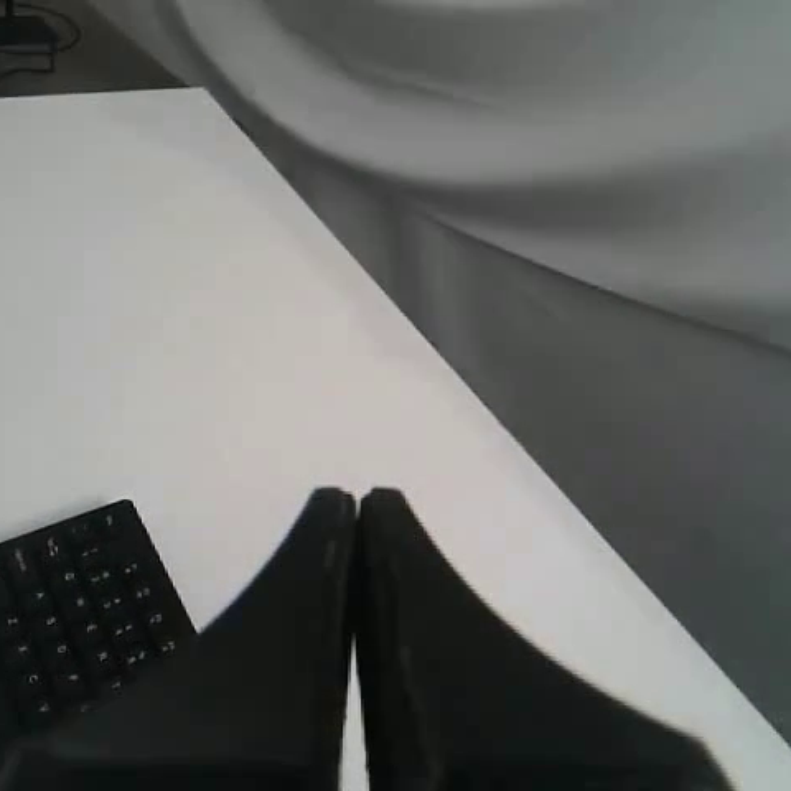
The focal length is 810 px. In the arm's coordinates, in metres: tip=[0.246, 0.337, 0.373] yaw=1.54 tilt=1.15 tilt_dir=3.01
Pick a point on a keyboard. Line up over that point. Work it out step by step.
Keyboard: at (30, 627)
Going straight down, the gripper lands: below the image
Error right in the image ≈ -0.094 m
Error up in the image ≈ 0.165 m
Image right, in the arm's axes = (cos(yaw), sin(yaw)) = (cos(1.54), sin(1.54)) = (0.031, 1.000)
Image up, in the arm's axes = (-sin(yaw), cos(yaw)) = (-1.000, 0.031)
Move = error right × image right + error up × image up = -0.094 × (0.031, 1.000) + 0.165 × (-1.000, 0.031) = (-0.168, -0.089) m
Goal = tip + move = (0.246, 0.337) + (-0.168, -0.089) = (0.078, 0.248) m
Distance to move = √((-0.168)² + (-0.089)²) = 0.190 m
Lined up to begin with (within 0.02 m)? 0.190 ≥ 0.02, so no
